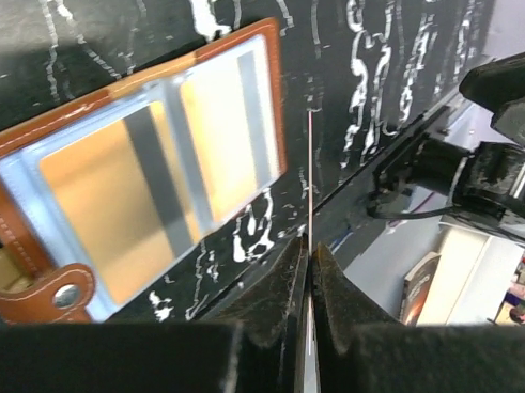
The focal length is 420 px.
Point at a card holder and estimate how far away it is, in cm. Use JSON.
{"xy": [106, 187], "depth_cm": 17.0}
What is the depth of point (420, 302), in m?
0.897
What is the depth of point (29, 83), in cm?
14.2
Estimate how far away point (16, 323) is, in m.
0.146
